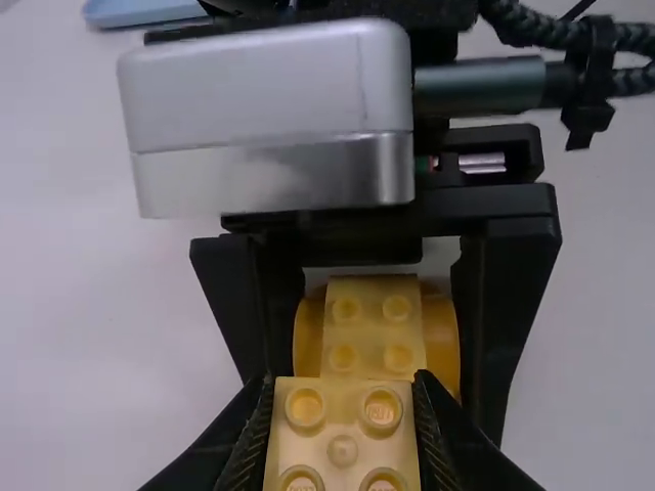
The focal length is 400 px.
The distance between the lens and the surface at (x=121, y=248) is 21.3 cm.
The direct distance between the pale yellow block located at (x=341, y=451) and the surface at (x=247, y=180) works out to 6.0 cm.
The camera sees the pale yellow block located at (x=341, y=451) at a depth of 8.3 cm.
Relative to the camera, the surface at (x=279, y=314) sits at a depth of 12.1 cm.
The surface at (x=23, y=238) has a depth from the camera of 22.6 cm.
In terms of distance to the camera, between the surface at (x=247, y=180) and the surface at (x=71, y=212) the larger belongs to the surface at (x=71, y=212).
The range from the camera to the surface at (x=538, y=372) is 15.0 cm.
